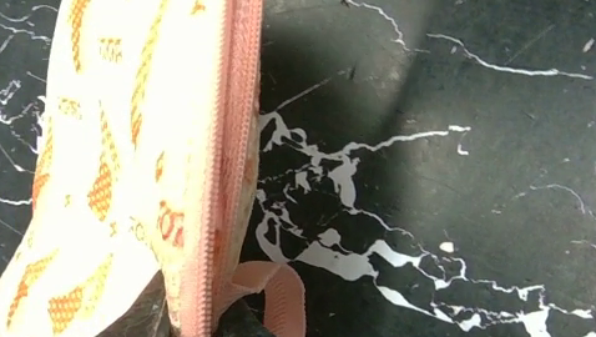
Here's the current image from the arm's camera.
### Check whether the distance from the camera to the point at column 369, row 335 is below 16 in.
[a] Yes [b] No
a

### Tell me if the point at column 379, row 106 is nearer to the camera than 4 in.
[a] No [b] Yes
a

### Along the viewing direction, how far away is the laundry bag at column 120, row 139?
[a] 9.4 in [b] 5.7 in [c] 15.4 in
b

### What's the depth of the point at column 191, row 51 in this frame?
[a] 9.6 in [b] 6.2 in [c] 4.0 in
c

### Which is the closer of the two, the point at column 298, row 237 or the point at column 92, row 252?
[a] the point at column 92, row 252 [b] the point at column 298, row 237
a

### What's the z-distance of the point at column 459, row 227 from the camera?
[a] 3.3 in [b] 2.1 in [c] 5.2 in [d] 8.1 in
d

